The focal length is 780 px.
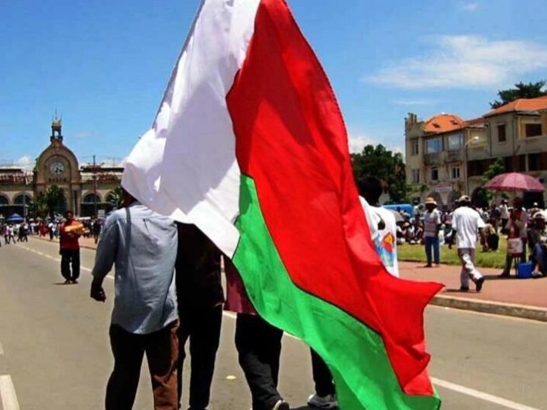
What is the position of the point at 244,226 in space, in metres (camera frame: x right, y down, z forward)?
(-0.17, 0.13, 4.69)

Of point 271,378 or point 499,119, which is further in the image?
point 499,119

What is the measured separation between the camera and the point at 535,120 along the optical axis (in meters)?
69.3

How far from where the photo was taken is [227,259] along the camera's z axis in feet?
16.9

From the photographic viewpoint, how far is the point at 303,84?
4712mm

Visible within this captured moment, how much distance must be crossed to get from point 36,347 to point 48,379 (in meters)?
2.22

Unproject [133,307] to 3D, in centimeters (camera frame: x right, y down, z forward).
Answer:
(-90, 66, 506)

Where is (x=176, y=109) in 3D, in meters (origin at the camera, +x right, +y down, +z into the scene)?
(-0.60, -0.59, 4.82)

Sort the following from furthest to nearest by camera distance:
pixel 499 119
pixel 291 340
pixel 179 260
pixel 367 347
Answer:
pixel 499 119
pixel 291 340
pixel 179 260
pixel 367 347

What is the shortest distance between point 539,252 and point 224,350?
9.66 meters

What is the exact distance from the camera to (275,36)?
15.6 feet

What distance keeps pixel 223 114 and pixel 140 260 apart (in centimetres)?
111

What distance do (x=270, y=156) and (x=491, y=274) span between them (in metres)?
14.1

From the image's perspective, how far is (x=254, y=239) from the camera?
4.66 metres

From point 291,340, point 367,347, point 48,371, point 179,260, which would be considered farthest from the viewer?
point 291,340

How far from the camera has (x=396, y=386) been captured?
14.4ft

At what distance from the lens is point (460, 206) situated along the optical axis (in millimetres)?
15360

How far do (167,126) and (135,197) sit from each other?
0.49 m

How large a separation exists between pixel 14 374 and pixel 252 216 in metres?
5.02

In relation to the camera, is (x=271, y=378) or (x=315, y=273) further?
(x=271, y=378)

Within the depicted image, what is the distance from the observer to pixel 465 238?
14.0 meters

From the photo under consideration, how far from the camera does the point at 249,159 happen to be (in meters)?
4.75
